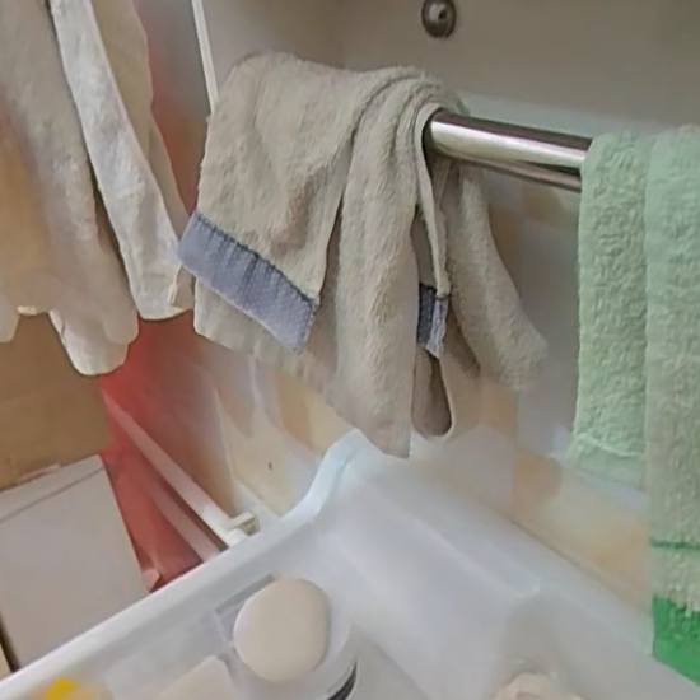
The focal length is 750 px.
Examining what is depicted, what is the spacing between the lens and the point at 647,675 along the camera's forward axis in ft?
1.372

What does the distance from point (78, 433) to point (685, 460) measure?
63.4cm

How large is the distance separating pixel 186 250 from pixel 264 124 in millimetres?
87

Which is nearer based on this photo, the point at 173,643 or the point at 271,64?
the point at 271,64

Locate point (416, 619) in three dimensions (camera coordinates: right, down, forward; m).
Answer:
(0.044, 0.178, 0.493)

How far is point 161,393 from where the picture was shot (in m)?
1.030

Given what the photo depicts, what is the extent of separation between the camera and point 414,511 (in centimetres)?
54.2

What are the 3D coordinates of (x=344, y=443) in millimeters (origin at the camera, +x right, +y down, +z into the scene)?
(-5, 76, 607)

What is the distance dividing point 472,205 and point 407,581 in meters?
0.288

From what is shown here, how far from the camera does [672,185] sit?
22.1 cm

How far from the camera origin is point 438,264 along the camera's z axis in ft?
1.052

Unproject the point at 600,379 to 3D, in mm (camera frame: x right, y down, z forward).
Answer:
(91, 11, 273)

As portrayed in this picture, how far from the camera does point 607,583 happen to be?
1.445ft

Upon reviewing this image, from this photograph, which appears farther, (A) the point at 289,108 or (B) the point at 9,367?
(B) the point at 9,367

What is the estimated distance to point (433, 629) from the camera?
0.484 metres

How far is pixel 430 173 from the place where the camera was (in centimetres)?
31.2

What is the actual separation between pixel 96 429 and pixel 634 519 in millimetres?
536

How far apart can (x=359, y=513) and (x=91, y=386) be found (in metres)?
0.325

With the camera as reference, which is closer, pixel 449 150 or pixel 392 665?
pixel 449 150

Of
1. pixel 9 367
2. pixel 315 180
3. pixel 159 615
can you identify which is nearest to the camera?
pixel 315 180

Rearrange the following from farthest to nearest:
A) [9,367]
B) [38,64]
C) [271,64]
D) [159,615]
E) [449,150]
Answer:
[9,367], [159,615], [38,64], [271,64], [449,150]

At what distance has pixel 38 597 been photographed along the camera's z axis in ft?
2.711

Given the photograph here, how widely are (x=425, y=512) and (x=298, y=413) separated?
0.661 ft
